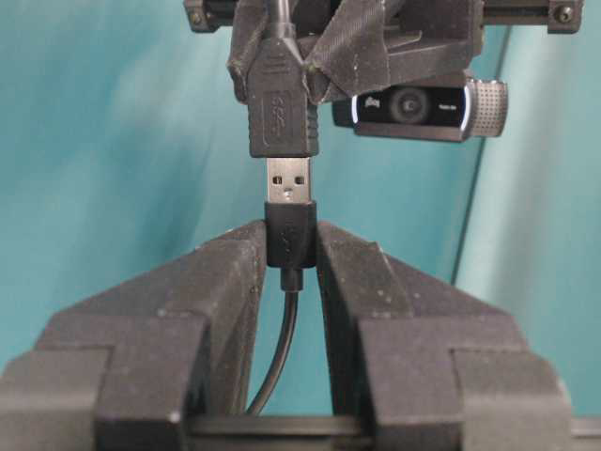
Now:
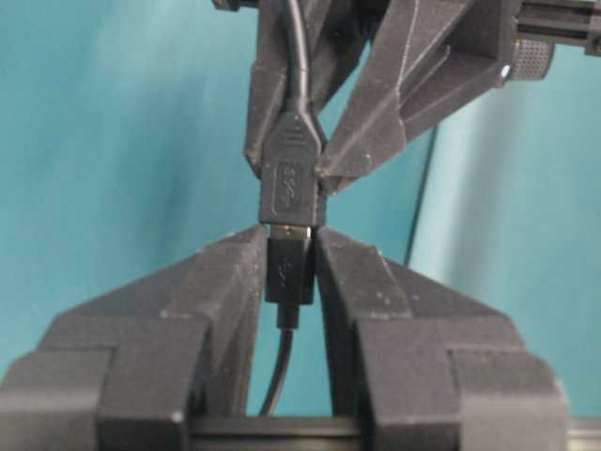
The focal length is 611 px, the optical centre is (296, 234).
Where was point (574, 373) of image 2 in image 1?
out of view
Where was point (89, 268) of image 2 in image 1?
hidden
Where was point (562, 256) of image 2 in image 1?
[582, 343]
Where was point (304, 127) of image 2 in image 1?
moved
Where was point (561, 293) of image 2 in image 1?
[582, 382]
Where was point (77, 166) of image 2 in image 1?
[113, 233]
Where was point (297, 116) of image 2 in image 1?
moved
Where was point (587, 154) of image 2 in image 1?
out of view
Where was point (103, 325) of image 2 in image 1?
on the gripper
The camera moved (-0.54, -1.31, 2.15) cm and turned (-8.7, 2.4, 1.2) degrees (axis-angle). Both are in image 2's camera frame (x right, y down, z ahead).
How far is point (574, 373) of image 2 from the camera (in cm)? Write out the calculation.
Match in image 1: out of view, so can't triangulate
Estimated depth ≈ 66.0 cm
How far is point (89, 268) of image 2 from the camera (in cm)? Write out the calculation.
Match in image 1: hidden, so can't triangulate
Estimated depth ≈ 27.9 cm
